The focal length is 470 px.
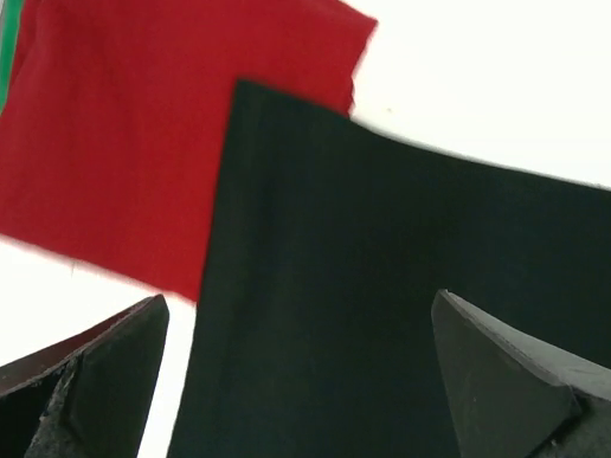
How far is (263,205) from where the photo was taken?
312 mm

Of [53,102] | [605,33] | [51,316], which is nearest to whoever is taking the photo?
[53,102]

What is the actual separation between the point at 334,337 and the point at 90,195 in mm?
200

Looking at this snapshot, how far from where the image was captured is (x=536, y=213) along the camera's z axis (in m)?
0.363

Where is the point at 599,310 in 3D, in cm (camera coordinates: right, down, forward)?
(23.4, 6.5, 36.4)

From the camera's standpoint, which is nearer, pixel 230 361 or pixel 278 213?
pixel 278 213

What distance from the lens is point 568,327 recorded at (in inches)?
14.30

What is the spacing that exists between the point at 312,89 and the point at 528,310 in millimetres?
238

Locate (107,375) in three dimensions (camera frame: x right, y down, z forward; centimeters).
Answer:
(-4.5, 3.3, 10.2)

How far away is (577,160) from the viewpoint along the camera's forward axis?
368mm

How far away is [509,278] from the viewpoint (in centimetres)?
36.1

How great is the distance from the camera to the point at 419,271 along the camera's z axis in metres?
0.358

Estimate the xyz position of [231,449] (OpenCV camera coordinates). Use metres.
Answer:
(-0.057, 0.170, 0.348)

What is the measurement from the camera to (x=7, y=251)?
0.344 metres

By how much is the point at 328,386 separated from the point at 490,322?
261 mm

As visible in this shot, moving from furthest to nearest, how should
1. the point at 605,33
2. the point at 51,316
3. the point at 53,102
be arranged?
the point at 605,33
the point at 51,316
the point at 53,102

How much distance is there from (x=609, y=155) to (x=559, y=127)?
0.047 meters

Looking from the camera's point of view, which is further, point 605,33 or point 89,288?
point 605,33

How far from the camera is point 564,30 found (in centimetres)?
37.0

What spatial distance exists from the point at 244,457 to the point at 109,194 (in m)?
0.220

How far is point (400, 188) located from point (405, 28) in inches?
4.92

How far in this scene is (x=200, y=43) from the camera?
29.0 centimetres
